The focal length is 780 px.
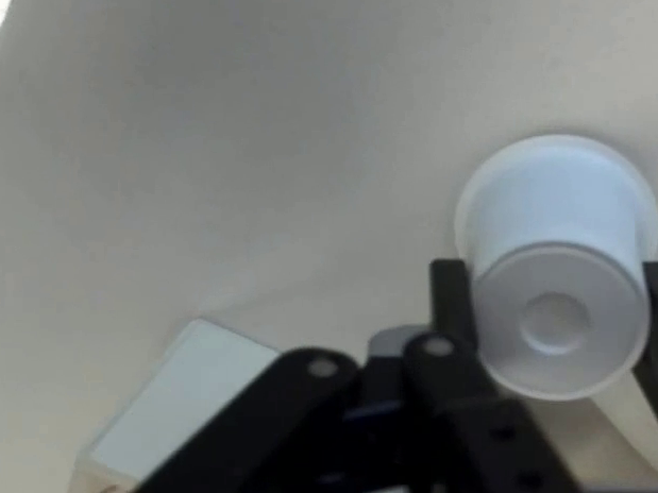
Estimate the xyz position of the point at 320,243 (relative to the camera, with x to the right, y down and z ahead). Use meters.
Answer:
(-0.002, -0.001, 0.215)

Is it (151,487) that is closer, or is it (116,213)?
(151,487)

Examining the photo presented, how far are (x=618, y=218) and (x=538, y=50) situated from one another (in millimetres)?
45

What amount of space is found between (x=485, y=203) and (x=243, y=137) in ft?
0.224

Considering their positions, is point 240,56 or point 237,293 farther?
point 237,293

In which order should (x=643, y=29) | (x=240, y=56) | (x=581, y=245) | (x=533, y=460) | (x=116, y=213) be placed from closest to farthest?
(x=533, y=460) < (x=581, y=245) < (x=643, y=29) < (x=240, y=56) < (x=116, y=213)

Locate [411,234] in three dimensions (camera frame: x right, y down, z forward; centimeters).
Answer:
(2.2, -0.3, 20.6)

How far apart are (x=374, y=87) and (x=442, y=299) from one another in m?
0.068

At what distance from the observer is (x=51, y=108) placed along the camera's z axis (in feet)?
0.719

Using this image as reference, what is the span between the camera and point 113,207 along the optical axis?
0.228 metres

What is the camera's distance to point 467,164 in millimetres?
194

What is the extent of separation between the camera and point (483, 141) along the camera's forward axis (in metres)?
0.190

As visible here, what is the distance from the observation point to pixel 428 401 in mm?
109

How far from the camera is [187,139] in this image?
0.212 metres

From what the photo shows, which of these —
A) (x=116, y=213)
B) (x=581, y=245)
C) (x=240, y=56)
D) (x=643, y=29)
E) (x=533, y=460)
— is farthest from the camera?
(x=116, y=213)

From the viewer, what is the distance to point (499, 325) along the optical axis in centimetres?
15.6

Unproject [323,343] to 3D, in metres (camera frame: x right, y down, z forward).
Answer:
(-0.001, 0.028, 0.228)

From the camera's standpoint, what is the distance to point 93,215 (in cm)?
23.1

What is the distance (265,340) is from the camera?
0.764 feet

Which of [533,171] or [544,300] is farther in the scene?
[533,171]

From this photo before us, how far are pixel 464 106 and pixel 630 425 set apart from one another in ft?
0.326

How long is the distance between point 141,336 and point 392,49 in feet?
0.390

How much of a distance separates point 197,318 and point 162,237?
27 mm
